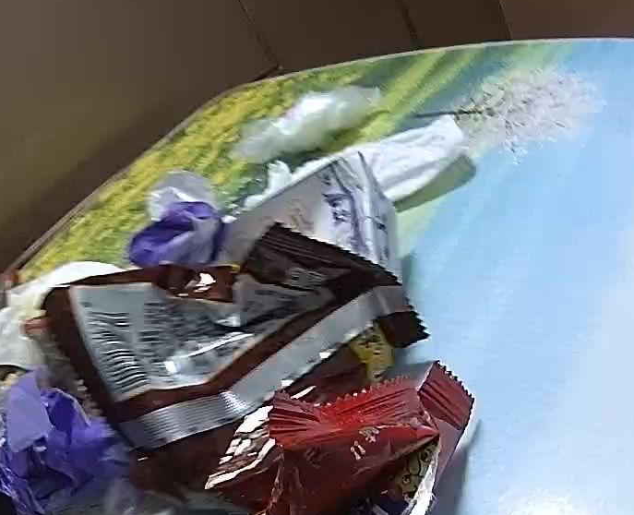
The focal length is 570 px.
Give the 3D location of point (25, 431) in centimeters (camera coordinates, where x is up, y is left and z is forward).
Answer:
(-5.6, 10.1, 17.1)

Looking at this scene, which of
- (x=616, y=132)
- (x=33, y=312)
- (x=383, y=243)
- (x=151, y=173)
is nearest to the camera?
(x=383, y=243)

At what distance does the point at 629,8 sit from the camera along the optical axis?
0.888 m

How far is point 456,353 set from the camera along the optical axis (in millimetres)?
189

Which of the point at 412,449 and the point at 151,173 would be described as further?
the point at 151,173

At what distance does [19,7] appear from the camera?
21.39 inches

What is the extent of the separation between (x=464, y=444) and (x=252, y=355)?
7.1 cm

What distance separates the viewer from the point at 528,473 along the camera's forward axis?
142 mm

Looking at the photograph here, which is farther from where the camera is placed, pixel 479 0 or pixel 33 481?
pixel 479 0

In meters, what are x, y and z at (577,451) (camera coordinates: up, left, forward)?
(-0.051, -0.074, 0.141)

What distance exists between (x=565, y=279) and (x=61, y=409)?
18.6 centimetres

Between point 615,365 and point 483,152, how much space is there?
0.160 metres

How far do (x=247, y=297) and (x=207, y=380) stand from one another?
0.029m

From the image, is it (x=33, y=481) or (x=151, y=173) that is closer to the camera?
(x=33, y=481)

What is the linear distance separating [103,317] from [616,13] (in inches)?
43.42

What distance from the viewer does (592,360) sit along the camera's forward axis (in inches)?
6.41

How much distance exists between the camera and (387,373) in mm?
194

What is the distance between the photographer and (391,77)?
44.4 cm

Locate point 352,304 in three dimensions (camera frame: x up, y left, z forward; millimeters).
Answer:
(-15, -11, 180)

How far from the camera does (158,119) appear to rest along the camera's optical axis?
68.7 centimetres

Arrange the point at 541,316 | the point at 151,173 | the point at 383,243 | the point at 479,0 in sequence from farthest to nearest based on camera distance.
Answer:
1. the point at 479,0
2. the point at 151,173
3. the point at 383,243
4. the point at 541,316

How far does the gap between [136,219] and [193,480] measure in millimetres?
315

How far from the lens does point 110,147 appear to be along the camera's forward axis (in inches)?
25.71
